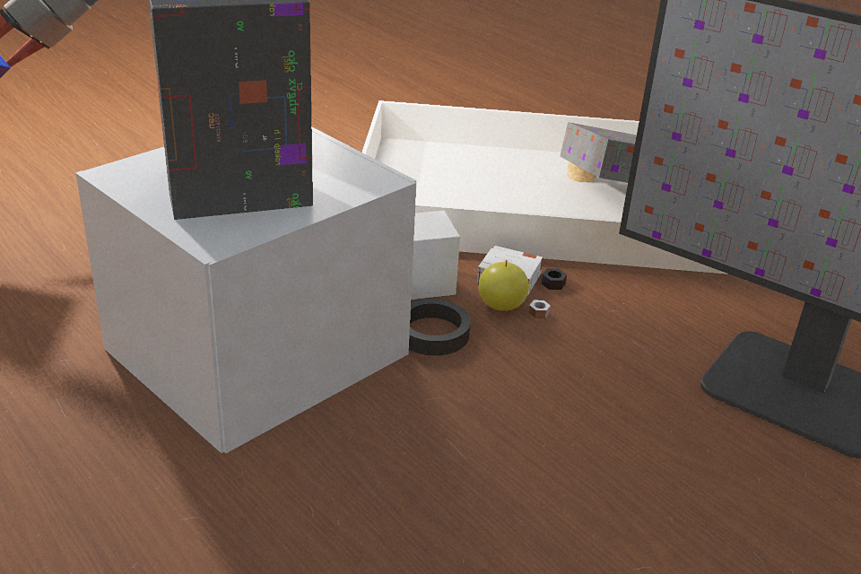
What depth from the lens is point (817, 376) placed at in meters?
1.242

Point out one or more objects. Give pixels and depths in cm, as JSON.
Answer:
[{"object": "nut", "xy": [539, 308], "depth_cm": 137.0}, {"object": "box", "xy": [234, 104], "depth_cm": 99.8}]

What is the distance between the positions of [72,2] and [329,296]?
57.2 centimetres

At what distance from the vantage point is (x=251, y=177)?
1047 millimetres

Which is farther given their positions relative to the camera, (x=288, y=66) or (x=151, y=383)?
(x=151, y=383)

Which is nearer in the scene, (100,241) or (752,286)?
(100,241)

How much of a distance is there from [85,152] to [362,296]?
2.708 ft

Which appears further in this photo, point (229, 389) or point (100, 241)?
point (100, 241)

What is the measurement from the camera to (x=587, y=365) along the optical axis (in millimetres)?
1288

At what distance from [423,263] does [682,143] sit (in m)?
0.388

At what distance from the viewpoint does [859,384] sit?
1.267 metres

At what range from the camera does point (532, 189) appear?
1.704m

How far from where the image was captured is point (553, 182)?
5.682 feet

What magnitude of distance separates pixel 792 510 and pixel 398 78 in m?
1.348

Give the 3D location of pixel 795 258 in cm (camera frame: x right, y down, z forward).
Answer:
(44.4, -3.4, 118.1)

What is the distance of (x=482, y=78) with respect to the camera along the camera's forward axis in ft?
7.068

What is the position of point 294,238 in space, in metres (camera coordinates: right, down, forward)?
(-0.146, -0.053, 1.045)

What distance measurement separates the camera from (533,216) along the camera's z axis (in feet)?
4.842
